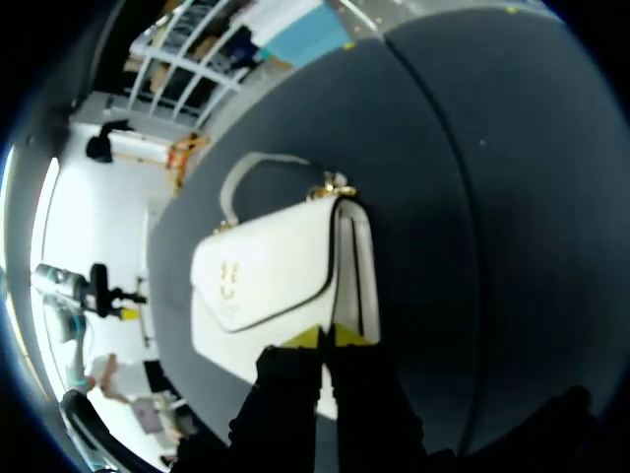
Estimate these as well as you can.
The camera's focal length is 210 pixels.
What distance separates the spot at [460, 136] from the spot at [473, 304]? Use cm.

11.6 centimeters.

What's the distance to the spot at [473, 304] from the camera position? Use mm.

105 millimeters.

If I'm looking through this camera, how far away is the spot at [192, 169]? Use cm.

255.2 centimeters.

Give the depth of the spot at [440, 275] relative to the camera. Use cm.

12.0 centimeters.

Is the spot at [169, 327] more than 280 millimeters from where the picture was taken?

Yes.

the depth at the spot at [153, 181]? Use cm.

217.0 centimeters.

